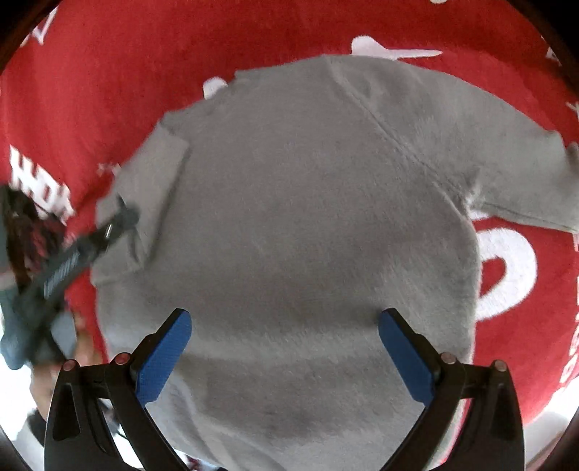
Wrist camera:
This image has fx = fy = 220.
Q1. Say how far the surface at (120, 138) is from the surface at (349, 424).
A1. 0.386 meters

Q2. Say how far the surface at (326, 130) is from the surface at (248, 386).
A2. 0.188 meters

Q3. Say how far the surface at (239, 225) is from the surface at (460, 249).
A3. 0.145 meters

Q4. Which is closest to the camera between the surface at (120, 138) and the surface at (239, 225)?
A4. The surface at (239, 225)

Q5. Which has the larger depth value, the surface at (248, 386) or the surface at (349, 424)?
A5. The surface at (248, 386)

Q6. At what distance from the camera does the surface at (460, 249) appear?
A6. 0.100 meters

